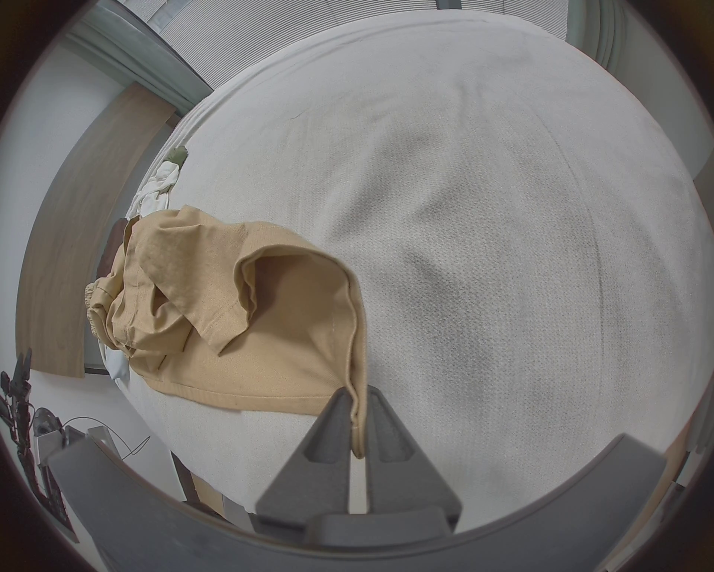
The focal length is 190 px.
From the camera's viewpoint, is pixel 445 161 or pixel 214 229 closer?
pixel 445 161

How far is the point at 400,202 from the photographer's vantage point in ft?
0.38

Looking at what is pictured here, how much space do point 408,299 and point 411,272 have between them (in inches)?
0.60

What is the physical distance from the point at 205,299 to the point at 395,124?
0.23 m

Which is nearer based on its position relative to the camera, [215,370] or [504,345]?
[504,345]

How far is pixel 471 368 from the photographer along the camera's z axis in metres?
0.09

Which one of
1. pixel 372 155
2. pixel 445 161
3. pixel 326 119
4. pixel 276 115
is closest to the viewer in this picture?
pixel 445 161

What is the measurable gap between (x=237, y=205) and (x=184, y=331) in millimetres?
145

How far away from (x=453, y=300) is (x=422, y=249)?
0.108 ft

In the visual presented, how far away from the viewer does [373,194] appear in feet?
0.41

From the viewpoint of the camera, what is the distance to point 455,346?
0.300ft

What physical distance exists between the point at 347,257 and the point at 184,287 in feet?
0.51

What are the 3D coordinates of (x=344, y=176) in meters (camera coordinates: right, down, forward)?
(-0.009, -0.086, 0.138)

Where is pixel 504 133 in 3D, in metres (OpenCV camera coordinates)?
(0.114, -0.118, 0.100)

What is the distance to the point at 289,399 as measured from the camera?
4.42 inches

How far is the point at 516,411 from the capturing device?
7.4 cm

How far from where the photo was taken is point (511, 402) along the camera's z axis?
0.249 feet

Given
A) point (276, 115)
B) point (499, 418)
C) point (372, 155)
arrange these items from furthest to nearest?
point (276, 115), point (372, 155), point (499, 418)

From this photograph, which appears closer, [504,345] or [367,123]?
[504,345]

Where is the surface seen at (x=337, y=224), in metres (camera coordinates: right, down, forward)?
(-0.013, -0.043, 0.129)

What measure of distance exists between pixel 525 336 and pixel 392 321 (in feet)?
0.24

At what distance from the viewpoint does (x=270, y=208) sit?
16.0cm

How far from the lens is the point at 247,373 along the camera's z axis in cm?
12.5
